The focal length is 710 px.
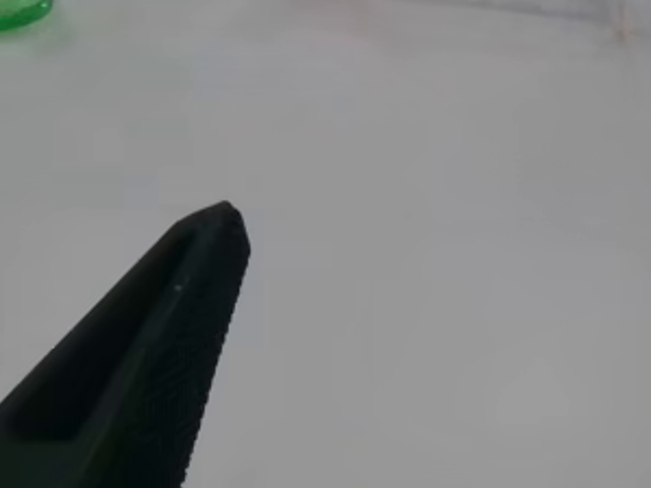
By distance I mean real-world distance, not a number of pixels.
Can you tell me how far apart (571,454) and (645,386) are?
46 mm

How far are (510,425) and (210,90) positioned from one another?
0.263 meters

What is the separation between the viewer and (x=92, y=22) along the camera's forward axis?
0.479 metres

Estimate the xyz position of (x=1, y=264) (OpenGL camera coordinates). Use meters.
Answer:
(-0.132, -0.009, -0.326)

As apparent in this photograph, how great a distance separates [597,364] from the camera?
10.71 inches

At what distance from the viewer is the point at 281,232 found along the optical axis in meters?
0.336

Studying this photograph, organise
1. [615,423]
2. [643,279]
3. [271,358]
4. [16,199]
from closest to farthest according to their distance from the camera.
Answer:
[615,423]
[271,358]
[643,279]
[16,199]

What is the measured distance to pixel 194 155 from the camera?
379mm

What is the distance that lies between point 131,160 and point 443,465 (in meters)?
0.222

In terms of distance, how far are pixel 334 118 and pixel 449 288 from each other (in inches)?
5.43

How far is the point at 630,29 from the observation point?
1.560 feet

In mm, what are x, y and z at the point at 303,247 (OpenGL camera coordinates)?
(-8, -2, -328)

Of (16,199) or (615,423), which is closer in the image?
(615,423)

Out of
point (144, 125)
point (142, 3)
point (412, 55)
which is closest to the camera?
point (144, 125)

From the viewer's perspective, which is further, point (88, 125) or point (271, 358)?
point (88, 125)

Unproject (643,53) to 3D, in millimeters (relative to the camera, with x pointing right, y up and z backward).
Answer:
(214, 130, -450)

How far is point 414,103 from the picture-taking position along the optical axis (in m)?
0.410

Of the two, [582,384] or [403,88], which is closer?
[582,384]

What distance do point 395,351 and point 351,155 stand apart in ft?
0.427

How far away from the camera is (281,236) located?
0.334m

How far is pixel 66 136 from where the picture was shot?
392mm

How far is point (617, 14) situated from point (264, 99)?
0.263 m

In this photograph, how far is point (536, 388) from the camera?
0.266m
